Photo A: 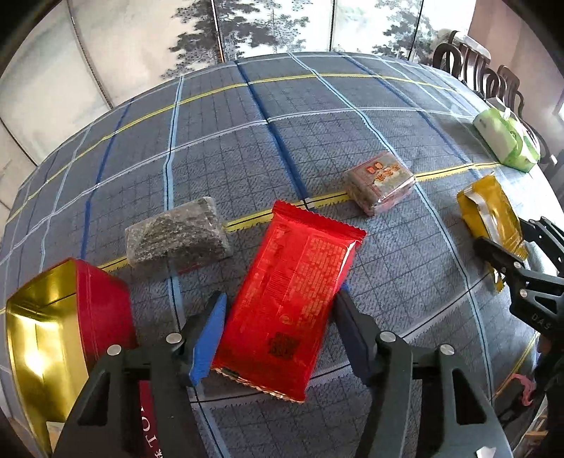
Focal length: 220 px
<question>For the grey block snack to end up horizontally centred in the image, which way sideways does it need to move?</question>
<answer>right</answer>
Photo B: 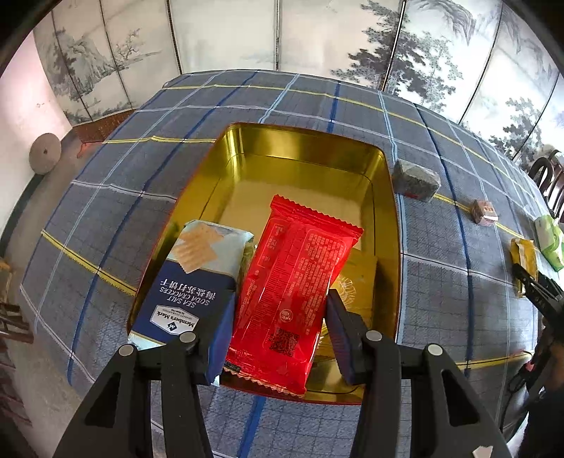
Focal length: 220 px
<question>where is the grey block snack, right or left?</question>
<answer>right</answer>
